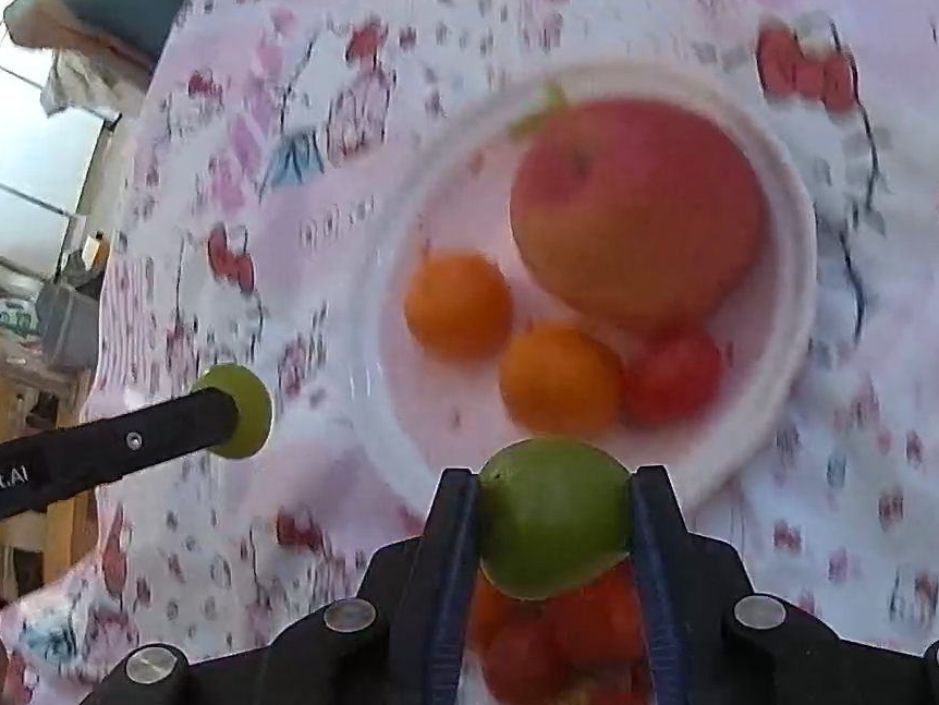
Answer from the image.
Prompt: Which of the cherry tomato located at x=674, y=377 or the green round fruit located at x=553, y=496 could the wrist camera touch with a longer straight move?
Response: the cherry tomato

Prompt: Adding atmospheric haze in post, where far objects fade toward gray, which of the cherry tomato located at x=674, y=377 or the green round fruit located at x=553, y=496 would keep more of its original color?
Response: the green round fruit

